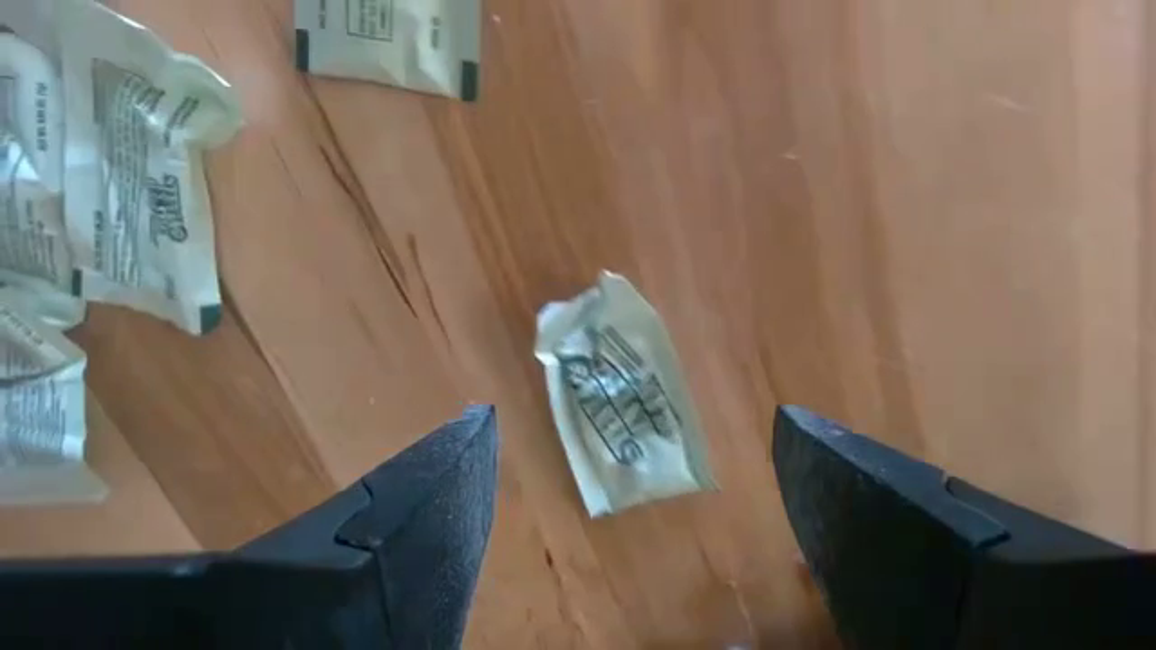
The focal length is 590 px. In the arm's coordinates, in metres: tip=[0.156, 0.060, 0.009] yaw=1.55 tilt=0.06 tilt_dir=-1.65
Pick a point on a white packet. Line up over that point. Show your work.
White packet: pixel (604, 349)
Going straight down, the gripper lands at: (639, 370)
Error right in the picture ≈ -0.007 m
Error up in the picture ≈ 0.005 m
Picture right, in the arm's axes = (cos(yaw), sin(yaw)) = (cos(1.55), sin(1.55)) = (0.021, 1.000)
Picture up, in the arm's axes = (-sin(yaw), cos(yaw)) = (-1.000, 0.021)
Move = error right * picture right + error up * picture up = -0.007 * (0.021, 1.000) + 0.005 * (-1.000, 0.021) = (-0.005, -0.007) m
New position = tip + move = (0.156, 0.060) + (-0.005, -0.007) = (0.151, 0.053) m
Distance to move = sqrt((-0.005)^2 + (-0.007)^2) = 0.009 m
Lined up before the move (within 0.02 m)? 0.009 < 0.02, so yes
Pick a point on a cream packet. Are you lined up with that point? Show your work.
Cream packet: pixel (403, 44)
Going straight down, the gripper lands at: (639, 370)
Error right in the picture ≈ -0.045 m
Error up in the picture ≈ 0.067 m
Picture right, in the arm's axes = (cos(yaw), sin(yaw)) = (cos(1.55), sin(1.55)) = (0.021, 1.000)
Picture up, in the arm's axes = (-sin(yaw), cos(yaw)) = (-1.000, 0.021)
Move = error right * picture right + error up * picture up = -0.045 * (0.021, 1.000) + 0.067 * (-1.000, 0.021) = (-0.068, -0.044) m
New position = tip + move = (0.156, 0.060) + (-0.068, -0.044) = (0.088, 0.016) m
Distance to move = sqrt((-0.068)^2 + (-0.044)^2) = 0.081 m
Lined up (within 0.02 m)? 0.081 >= 0.02, so no
